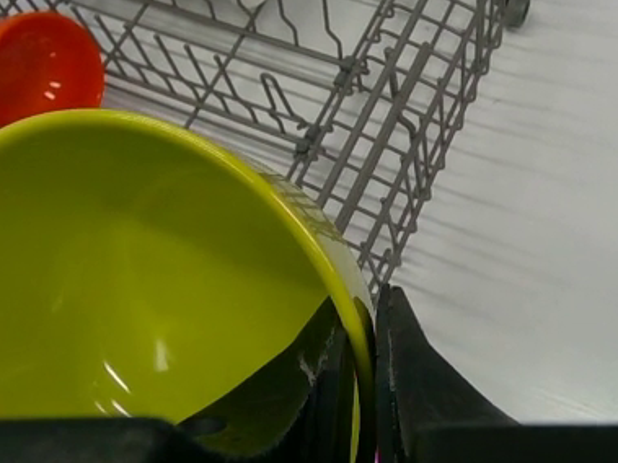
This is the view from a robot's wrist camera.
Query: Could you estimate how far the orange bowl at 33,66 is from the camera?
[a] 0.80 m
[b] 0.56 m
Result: [b]
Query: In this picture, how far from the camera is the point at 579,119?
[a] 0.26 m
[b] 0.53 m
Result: [b]
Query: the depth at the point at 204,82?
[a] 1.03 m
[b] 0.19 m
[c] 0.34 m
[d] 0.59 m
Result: [d]
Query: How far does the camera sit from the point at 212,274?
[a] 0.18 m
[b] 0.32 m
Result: [a]
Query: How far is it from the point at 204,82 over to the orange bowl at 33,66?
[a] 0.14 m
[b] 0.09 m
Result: [a]
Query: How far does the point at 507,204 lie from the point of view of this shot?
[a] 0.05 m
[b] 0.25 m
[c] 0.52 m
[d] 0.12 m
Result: [c]
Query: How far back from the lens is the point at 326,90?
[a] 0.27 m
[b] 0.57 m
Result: [b]
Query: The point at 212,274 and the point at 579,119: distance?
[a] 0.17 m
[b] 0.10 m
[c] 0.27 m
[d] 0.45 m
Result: [d]
